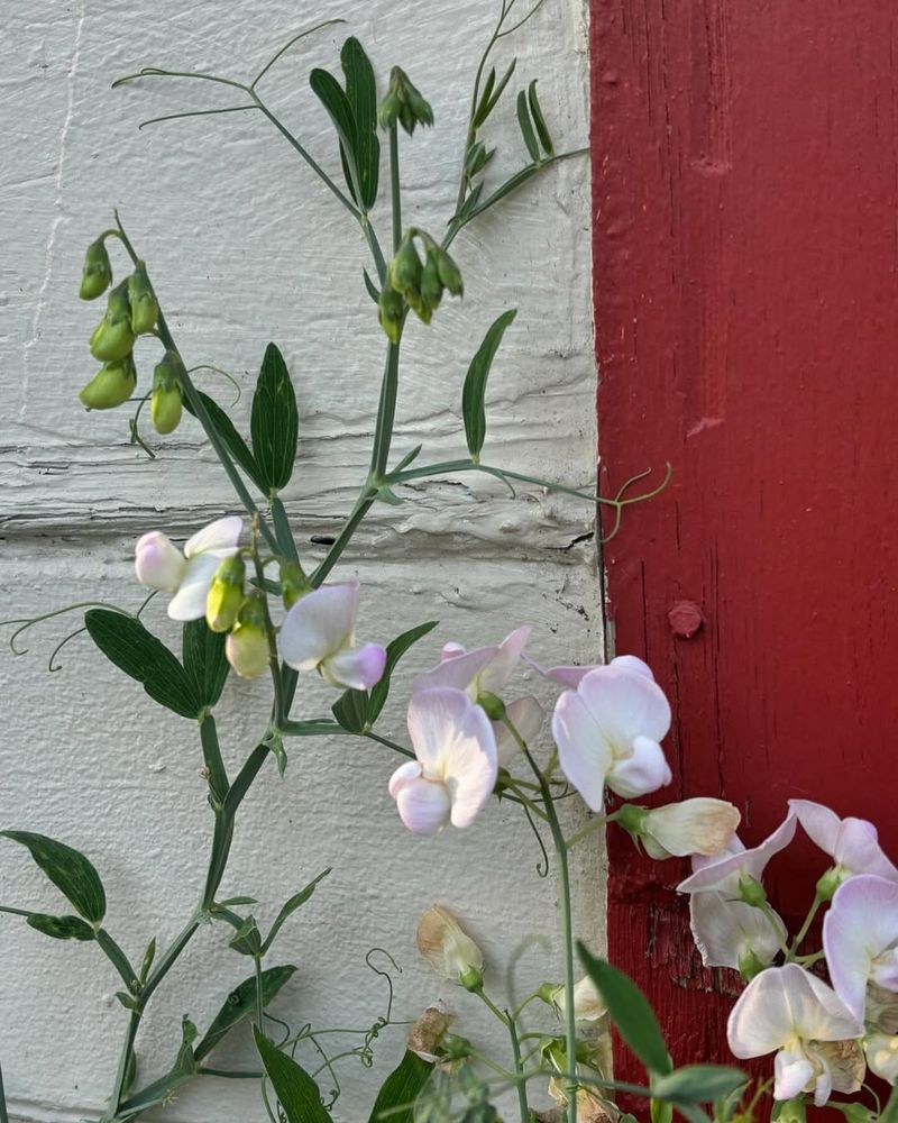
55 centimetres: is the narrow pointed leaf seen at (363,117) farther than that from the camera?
No.
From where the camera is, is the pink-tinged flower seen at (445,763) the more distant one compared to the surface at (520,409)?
No.
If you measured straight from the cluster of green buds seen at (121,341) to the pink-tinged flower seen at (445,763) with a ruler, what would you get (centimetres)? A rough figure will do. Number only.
9
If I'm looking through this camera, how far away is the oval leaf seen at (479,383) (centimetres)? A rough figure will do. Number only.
29
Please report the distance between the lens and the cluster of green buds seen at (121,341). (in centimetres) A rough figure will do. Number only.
28
